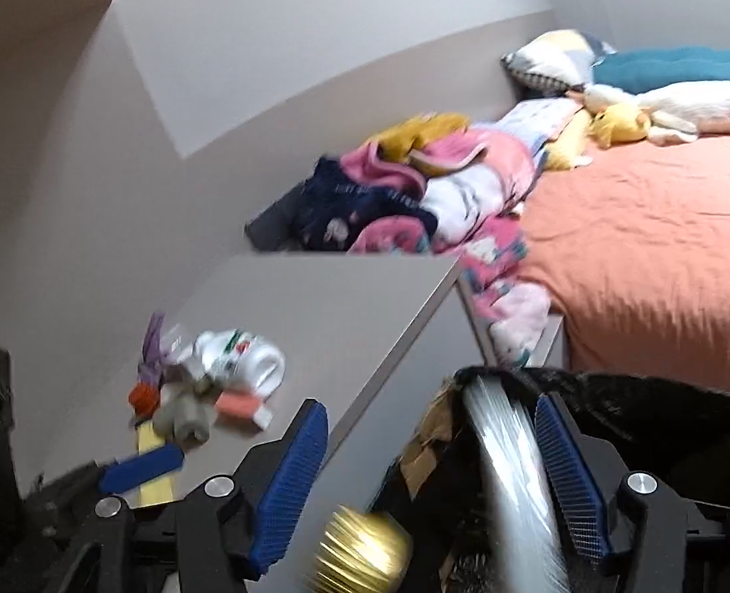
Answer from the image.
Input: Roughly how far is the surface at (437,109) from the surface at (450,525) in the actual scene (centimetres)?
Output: Approx. 115.4 centimetres
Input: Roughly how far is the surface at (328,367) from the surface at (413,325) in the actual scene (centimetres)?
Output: Approx. 8.9 centimetres
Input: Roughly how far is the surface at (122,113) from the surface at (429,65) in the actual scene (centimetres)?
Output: Approx. 93.7 centimetres
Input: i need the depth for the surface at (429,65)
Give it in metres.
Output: Approx. 1.136 metres
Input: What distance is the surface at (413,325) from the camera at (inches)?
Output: Approx. 15.0 inches
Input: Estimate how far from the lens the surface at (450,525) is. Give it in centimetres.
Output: Approx. 41.7 centimetres
